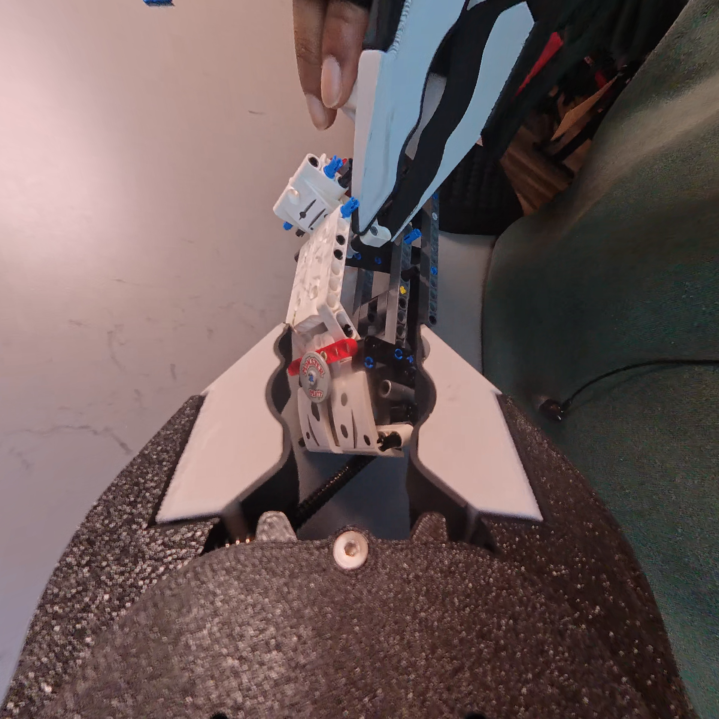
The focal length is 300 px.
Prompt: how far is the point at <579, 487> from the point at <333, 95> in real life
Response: About 16.1 cm.

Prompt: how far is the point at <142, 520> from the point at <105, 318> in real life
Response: About 12.7 cm.

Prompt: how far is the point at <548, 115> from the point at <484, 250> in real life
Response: About 394.7 cm.

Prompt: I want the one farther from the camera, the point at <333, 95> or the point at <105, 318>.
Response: The point at <105, 318>.

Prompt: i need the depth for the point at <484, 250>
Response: About 32.7 cm.

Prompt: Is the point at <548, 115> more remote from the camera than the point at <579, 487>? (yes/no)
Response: Yes.

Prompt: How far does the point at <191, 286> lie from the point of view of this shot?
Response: About 17.0 cm.

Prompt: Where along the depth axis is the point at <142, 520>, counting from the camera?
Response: About 6.0 cm.

